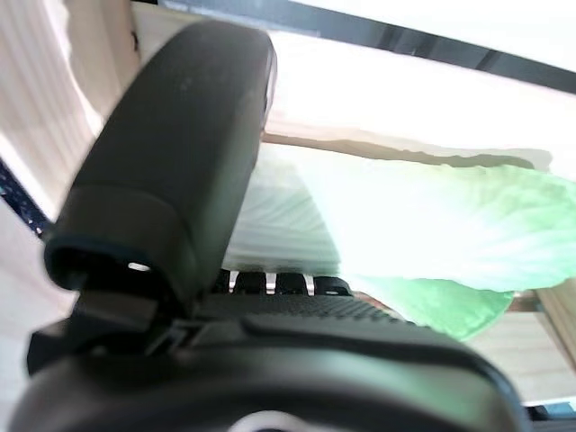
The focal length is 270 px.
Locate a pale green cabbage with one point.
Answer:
(432, 225)

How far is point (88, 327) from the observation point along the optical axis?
0.154 feet
